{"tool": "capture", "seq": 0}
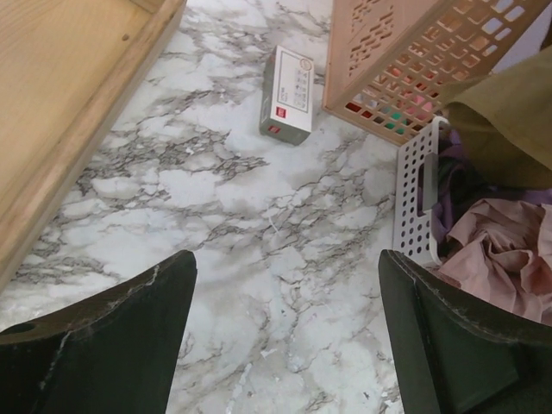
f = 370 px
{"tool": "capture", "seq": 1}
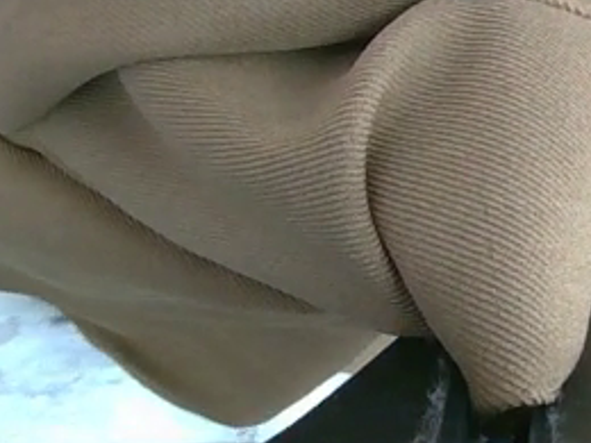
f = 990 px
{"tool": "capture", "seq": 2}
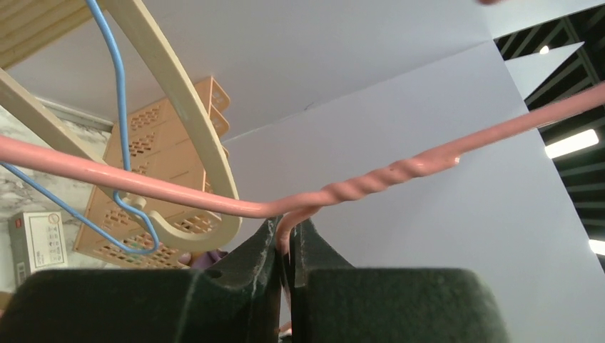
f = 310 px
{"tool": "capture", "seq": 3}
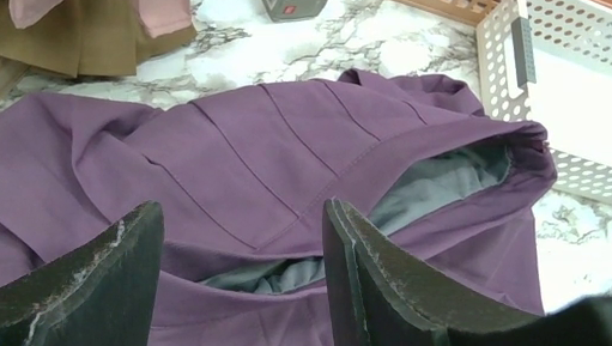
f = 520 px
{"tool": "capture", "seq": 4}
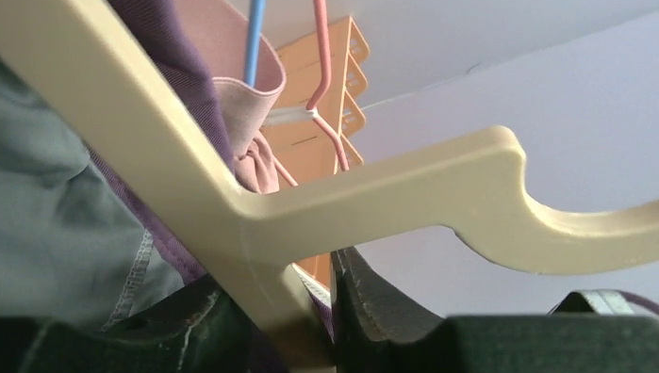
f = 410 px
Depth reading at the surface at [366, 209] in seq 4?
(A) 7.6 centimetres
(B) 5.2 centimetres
A

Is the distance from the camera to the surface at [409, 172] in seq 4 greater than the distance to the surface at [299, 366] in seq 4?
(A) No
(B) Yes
A

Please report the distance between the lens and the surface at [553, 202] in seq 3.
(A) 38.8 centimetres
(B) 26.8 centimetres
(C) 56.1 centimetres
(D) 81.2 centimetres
C

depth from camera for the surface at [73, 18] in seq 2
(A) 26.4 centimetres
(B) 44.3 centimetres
A

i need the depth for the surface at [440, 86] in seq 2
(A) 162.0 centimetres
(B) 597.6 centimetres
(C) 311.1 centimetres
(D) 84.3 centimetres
D

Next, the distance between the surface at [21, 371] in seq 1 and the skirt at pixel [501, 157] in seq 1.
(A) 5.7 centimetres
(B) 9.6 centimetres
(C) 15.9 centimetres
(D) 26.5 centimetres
D

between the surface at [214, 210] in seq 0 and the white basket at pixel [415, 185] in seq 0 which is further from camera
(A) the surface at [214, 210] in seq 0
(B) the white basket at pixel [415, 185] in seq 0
B

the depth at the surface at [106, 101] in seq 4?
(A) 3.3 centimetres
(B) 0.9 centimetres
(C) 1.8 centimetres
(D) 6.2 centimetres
D

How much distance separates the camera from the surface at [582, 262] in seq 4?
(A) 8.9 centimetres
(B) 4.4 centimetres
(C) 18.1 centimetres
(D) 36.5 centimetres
A

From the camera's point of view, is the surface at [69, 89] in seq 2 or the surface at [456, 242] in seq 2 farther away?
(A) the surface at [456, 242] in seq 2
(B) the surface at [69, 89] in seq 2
A

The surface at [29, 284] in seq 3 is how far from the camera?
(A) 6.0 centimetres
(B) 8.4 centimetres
B

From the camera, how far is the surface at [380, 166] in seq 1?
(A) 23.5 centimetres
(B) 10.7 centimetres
B

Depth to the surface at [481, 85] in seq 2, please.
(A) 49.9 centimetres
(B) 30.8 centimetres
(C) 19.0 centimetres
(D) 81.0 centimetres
D

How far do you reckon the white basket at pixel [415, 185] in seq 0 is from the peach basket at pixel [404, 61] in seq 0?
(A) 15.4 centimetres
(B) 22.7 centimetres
A

